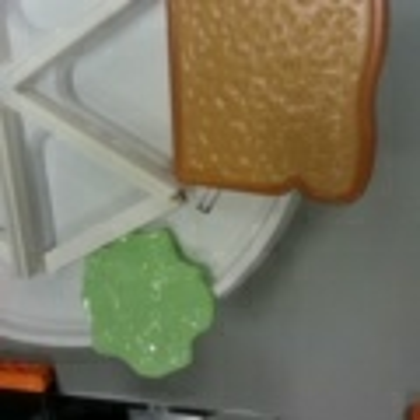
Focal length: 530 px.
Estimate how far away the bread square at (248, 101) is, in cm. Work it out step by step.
Real span ≈ 7.8 cm
Endpoints: (173, 101), (372, 101)
Span in the image = 372 - 173 = 199 px
Distance from the camera = focal length * real span / span in the image = 530 * 7.8 / 199 = 20.8 cm
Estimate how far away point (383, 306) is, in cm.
33.3
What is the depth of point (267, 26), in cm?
19.2
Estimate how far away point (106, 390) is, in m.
0.408
